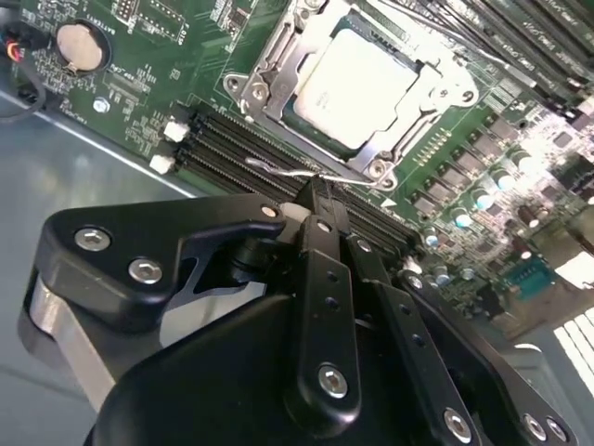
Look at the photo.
Relative to the camera, is the point at column 69, row 241 nearer than the cover at column 276, row 57?
Yes.

Quick one: how much further out is the point at column 431, row 127 than the point at column 342, row 285?
About 0.087 metres.

The point at column 82, row 120: more than 0.1 metres from the lens or not?
Yes.

